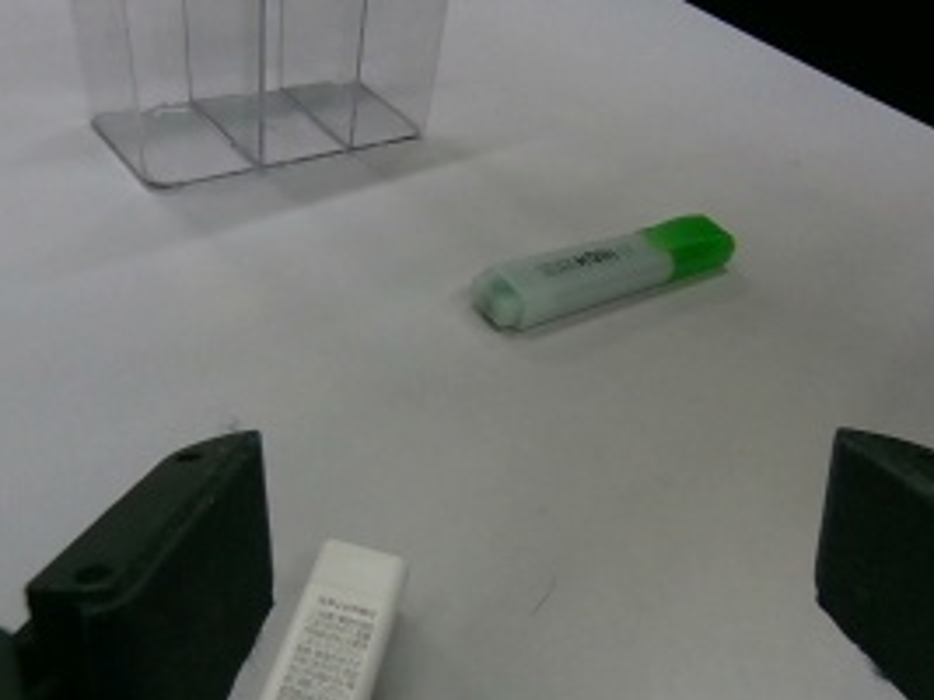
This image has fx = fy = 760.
**If the white tube at (309, 687) and the green highlighter at (603, 267) swapped places, would the white tube at (309, 687) look bigger to the camera afterward? Return JSON.**
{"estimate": "no"}

**If someone pokes the right side of the green highlighter at (603, 267) from the camera's perspective, does it slide closer or farther with respect to the white tube at (309, 687)? Return JSON.**
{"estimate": "closer"}

**To tow the white tube at (309, 687) toward the nearer side edge of the picture, do you pull it right? Return JSON.**
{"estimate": "no"}

**Towing the green highlighter at (603, 267) and the white tube at (309, 687) away from the lens together, is the green highlighter at (603, 267) the trailing one? Return JSON.**
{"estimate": "no"}

